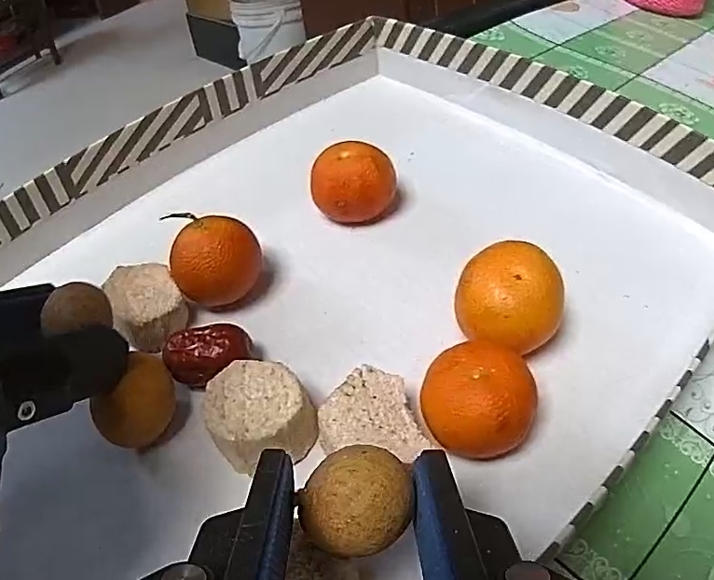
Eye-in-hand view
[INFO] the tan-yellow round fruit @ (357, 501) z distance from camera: 108 mm
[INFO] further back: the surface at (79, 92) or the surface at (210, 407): The surface at (79, 92)
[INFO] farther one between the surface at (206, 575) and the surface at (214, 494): The surface at (214, 494)
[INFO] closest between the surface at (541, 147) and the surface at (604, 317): The surface at (604, 317)
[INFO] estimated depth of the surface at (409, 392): 165 mm
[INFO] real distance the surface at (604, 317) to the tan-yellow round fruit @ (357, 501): 112 mm
